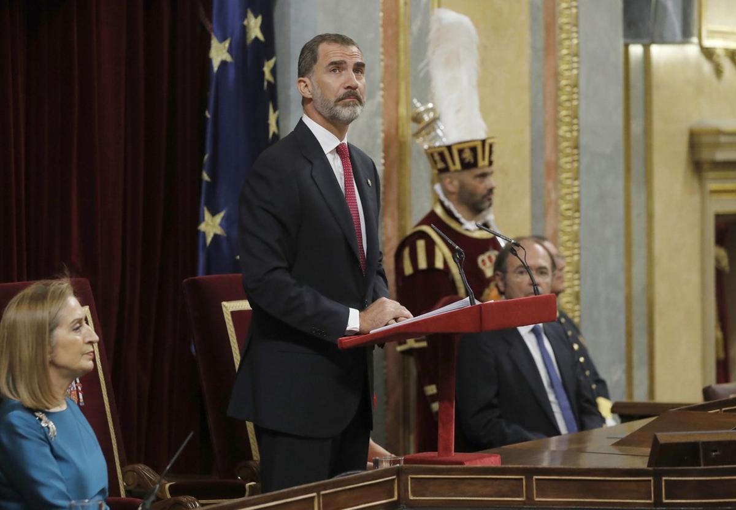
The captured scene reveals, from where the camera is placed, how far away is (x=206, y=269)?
29.2ft

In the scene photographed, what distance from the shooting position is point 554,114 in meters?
12.0

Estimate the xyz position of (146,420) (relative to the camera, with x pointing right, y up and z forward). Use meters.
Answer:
(-0.77, -0.58, 8.79)

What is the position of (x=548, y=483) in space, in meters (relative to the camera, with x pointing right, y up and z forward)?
(0.36, -0.46, 5.08)

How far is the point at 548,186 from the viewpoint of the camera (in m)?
12.0

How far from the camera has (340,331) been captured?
570cm

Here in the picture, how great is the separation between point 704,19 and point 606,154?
2.09 meters

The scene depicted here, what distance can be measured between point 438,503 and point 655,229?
878 centimetres

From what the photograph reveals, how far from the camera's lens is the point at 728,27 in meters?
14.5

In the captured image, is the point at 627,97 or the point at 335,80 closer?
the point at 335,80

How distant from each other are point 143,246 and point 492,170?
1.94 meters

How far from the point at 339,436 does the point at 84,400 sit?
49.2 inches

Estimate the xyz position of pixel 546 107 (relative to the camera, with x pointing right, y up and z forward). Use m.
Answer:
(0.84, 0.70, 11.94)

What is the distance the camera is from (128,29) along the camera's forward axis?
8687 millimetres

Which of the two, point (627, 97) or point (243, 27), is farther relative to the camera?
point (627, 97)

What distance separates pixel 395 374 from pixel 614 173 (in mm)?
2427

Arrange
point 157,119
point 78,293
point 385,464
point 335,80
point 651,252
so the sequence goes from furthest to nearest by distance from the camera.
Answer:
1. point 651,252
2. point 157,119
3. point 78,293
4. point 335,80
5. point 385,464

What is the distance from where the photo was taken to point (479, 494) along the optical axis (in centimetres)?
504

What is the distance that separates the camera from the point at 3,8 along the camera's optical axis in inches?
311

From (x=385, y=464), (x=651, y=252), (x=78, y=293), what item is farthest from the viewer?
(x=651, y=252)

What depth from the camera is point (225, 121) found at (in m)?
8.95

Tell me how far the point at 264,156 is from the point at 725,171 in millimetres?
8637

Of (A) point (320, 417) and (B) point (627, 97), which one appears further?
(B) point (627, 97)
